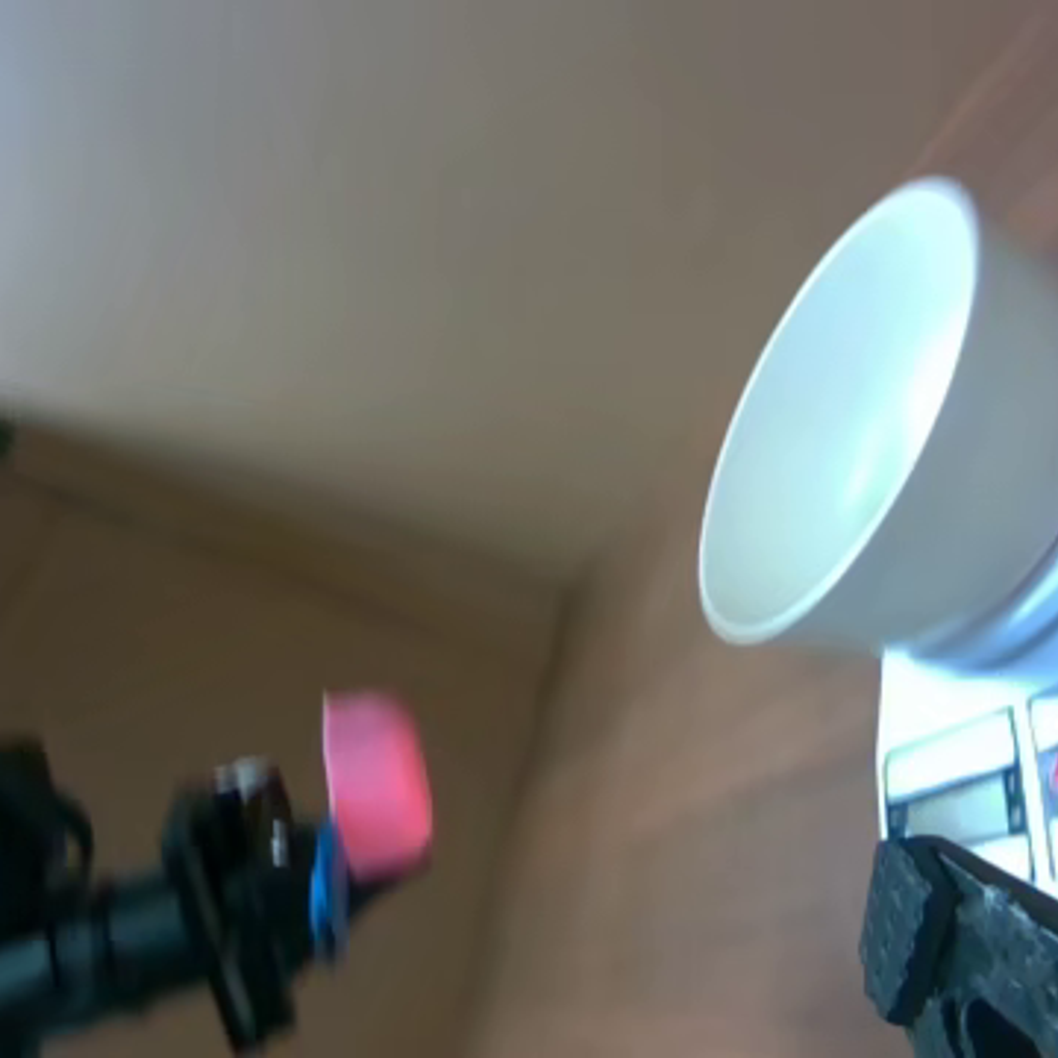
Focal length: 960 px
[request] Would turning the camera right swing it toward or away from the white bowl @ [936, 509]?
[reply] toward
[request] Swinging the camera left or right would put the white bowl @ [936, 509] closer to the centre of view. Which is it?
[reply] right
